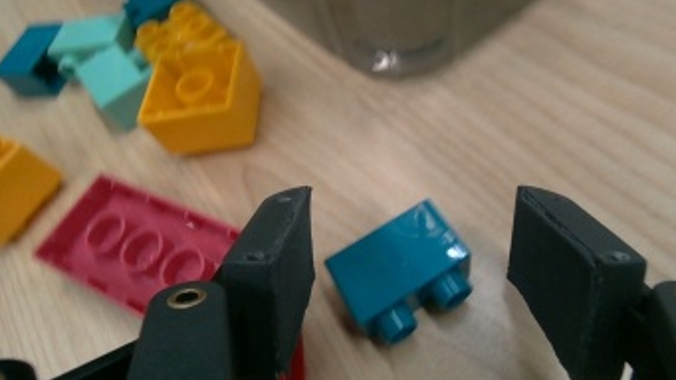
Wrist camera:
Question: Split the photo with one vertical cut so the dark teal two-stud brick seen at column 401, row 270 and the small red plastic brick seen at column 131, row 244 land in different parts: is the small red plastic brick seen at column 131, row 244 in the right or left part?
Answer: Left

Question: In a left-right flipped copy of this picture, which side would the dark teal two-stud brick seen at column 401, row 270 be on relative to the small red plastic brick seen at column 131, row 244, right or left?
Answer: Left

